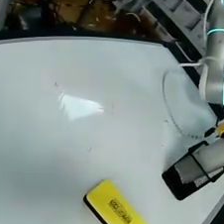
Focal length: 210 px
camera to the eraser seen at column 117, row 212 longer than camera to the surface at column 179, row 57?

No

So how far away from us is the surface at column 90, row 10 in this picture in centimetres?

182 cm

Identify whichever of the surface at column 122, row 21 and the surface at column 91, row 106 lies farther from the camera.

The surface at column 122, row 21

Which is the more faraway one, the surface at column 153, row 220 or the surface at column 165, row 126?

The surface at column 165, row 126

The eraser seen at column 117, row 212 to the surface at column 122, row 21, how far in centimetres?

224 cm

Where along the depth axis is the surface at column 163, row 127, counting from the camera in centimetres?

51 cm

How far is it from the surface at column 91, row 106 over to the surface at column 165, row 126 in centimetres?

20 cm

